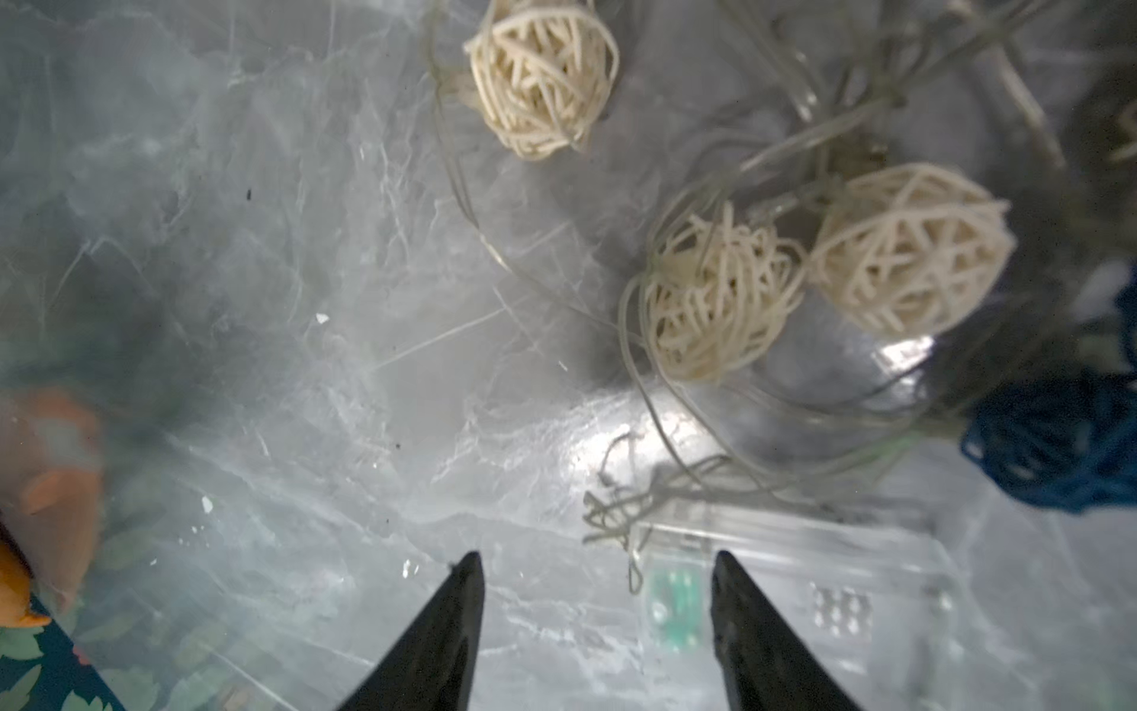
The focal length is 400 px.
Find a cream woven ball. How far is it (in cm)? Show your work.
Pixel: (542, 53)
Edge pixels: (473, 79), (614, 79)
Apparent span = 614 - 473 = 141 px
Actual span: about 3.0 cm
Distance from the camera = focal length * actual span / apparent span = 400 * 3.0 / 141 = 8.5 cm
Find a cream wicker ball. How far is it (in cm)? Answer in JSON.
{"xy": [760, 277], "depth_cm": 8.6}
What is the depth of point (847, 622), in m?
0.12
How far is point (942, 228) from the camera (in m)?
0.07
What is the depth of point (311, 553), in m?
0.21
